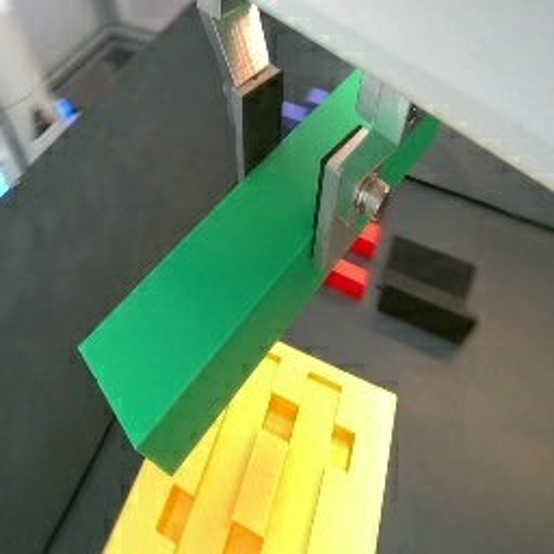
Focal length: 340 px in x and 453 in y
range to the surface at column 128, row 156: 45.6 centimeters
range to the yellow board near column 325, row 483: 33.0 centimeters
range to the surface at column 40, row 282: 36.5 centimeters
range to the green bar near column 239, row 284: 13.4 centimeters
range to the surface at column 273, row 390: 37.4 centimeters
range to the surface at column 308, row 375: 38.7 centimeters
